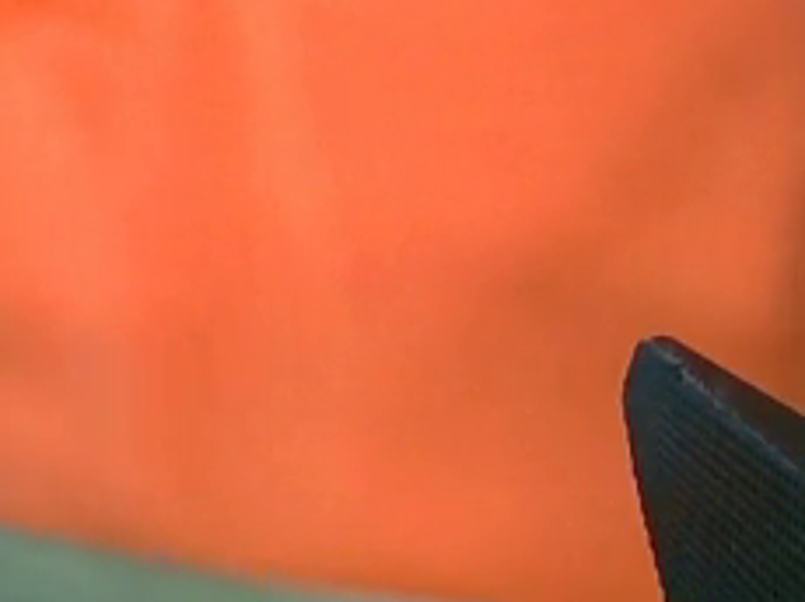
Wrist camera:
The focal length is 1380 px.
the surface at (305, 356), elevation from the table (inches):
0.9
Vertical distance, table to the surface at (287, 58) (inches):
0.7
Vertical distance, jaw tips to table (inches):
5.3
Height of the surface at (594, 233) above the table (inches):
0.8
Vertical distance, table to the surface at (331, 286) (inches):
0.8
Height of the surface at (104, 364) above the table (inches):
0.7
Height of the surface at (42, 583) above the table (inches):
0.0
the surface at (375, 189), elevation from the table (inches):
0.8
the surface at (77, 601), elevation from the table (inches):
0.0
